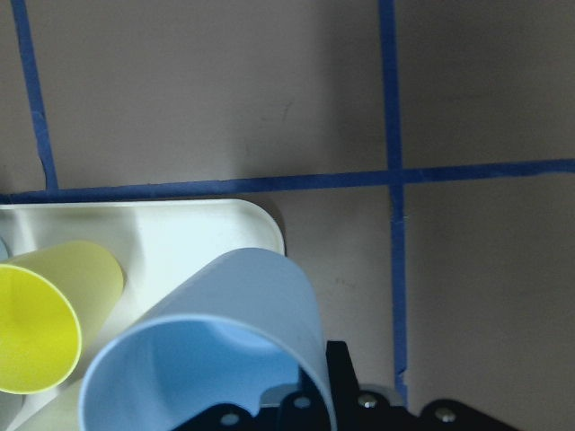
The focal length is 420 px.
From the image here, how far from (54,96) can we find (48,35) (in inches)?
1.52

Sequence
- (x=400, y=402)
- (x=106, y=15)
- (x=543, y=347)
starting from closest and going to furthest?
(x=400, y=402)
(x=106, y=15)
(x=543, y=347)

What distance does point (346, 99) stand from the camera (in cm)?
27.6

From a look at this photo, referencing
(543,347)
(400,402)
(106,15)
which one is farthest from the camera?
(543,347)

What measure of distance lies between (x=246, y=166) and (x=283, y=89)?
0.057m

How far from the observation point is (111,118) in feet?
0.923

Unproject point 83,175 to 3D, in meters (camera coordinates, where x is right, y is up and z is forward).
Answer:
(-0.144, 0.029, 0.290)

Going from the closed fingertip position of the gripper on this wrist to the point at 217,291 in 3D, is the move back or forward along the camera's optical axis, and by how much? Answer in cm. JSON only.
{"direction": "back", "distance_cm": 1.9}

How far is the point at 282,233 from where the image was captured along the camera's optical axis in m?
0.295

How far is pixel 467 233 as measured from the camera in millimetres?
292

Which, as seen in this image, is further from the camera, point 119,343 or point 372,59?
point 372,59

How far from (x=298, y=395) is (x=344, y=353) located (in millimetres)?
34

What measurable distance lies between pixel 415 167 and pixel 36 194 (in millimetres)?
266

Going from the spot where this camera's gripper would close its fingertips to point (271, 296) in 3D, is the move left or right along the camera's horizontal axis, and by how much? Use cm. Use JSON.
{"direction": "left", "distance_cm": 1.9}

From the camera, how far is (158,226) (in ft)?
0.962

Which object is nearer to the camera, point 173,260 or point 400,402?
point 400,402

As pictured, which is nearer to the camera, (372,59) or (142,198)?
(372,59)

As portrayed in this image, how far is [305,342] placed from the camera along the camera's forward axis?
13.1 cm

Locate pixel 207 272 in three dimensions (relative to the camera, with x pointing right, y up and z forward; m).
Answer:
(-0.033, -0.022, 0.166)

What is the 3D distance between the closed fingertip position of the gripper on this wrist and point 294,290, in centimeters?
3.1

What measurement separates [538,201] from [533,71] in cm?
8.7

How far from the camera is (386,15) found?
0.265 m

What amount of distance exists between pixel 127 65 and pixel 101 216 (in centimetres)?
10.5

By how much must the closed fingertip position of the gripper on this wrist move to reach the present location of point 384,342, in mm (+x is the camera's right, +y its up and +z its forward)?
(58, -36, 150)

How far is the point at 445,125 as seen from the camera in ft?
0.910

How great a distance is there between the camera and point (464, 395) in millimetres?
318

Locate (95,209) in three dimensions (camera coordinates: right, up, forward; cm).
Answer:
(-13.6, 0.5, 29.2)
